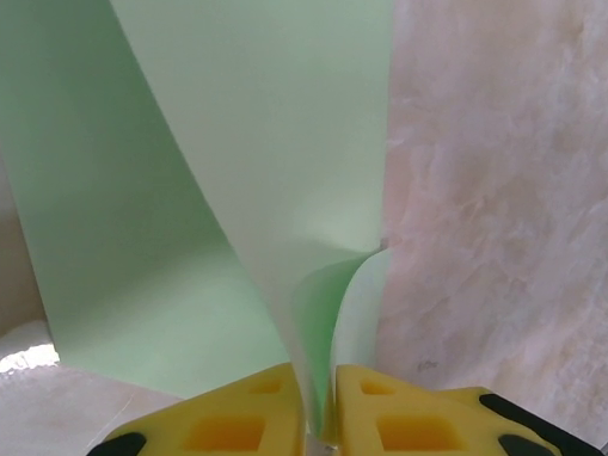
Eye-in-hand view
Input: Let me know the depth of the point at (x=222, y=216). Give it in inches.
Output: 4.5 inches.
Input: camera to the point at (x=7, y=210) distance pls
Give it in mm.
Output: 85 millimeters, roughly.
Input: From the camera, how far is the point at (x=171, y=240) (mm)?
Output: That's 107 millimeters.
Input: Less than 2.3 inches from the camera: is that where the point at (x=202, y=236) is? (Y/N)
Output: N
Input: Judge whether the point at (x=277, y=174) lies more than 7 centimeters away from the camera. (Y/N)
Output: Y
